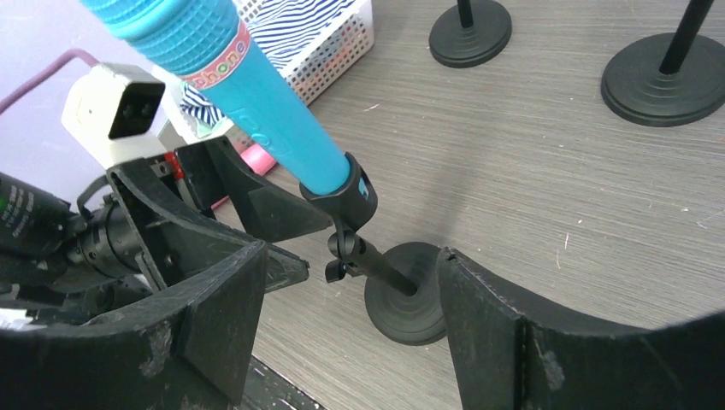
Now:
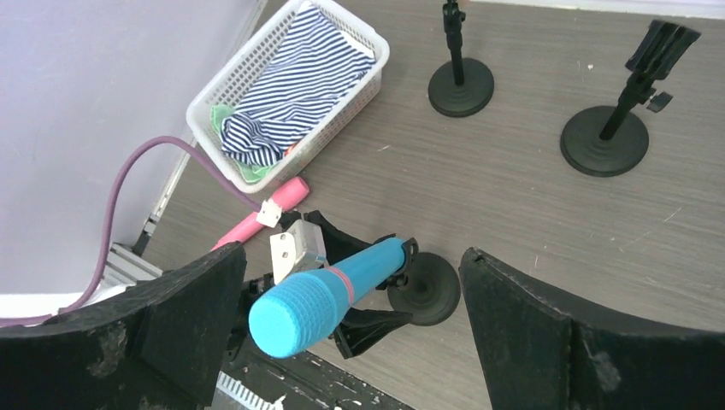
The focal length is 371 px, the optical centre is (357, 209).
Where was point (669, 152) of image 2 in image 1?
out of view
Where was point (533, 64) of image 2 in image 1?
[564, 0]
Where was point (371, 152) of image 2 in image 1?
[356, 113]
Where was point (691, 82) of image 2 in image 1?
out of view
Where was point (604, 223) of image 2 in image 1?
[671, 188]
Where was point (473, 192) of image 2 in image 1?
[480, 153]
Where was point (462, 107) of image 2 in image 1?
[470, 52]
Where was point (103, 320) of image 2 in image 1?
on the gripper
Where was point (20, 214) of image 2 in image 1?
out of view
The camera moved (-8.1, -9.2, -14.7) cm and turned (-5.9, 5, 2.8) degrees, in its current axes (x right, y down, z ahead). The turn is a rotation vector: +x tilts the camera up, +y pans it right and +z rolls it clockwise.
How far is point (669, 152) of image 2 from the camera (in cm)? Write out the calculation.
In image 1: out of view, so can't triangulate
Depth ≈ 51.7 cm
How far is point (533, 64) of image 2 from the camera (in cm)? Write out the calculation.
In image 1: (564, 0)
Lens distortion: small
Corrected for the turn = (564, 0) rotated by (5.9, -5, -2.8) degrees = (524, -52)
Parallax in y = -52 - 64 = -116 px
Pixels from centre = -52 - 209 = -261 px
Depth = (focal length × move down - pixels from centre × move ahead) / parallax = (371 × (-9.2) - (-261) × (-14.7)) / (-116) = (-3413.2 - 3836.7) / (-116) = -7249.9 / (-116) = 62.5 cm
